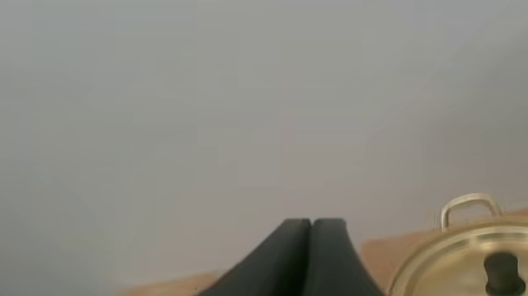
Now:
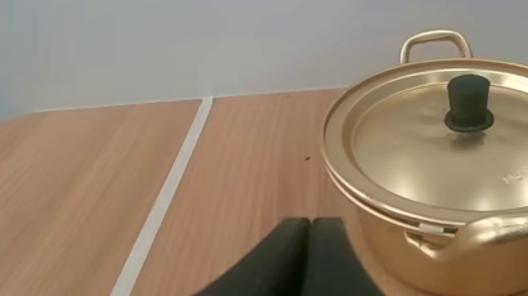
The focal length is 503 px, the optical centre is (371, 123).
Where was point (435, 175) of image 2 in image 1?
out of view
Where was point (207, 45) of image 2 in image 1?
[276, 215]
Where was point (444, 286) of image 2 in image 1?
out of view
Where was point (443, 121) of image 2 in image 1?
[484, 290]
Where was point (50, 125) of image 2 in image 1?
out of view
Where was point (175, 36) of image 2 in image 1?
[249, 211]
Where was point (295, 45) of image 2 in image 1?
[350, 206]
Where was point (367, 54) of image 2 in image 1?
[412, 205]
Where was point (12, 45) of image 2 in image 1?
[118, 234]
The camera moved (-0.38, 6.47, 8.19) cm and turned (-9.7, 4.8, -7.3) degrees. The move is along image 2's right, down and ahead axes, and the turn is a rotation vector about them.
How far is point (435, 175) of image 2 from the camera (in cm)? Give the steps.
Same point in image 1: out of view, so can't triangulate
Estimated depth: about 25.5 cm
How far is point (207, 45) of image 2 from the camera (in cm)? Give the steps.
Same point in image 1: (276, 215)
Lens distortion: small
Corrected for the turn = (276, 215) rotated by (9.7, -4.8, 7.3) degrees = (228, 114)
Parallax in y = 114 - 45 = 69 px
Pixels from centre = 114 - 123 = -9 px
Depth = (focal length * move down - pixels from centre * move ahead) / parallax = (503 * 6.47 - (-9) * 8.19) / 69 = (3254.41 - (-73.71)) / 69 = 3328.12 / 69 = 48.2 cm
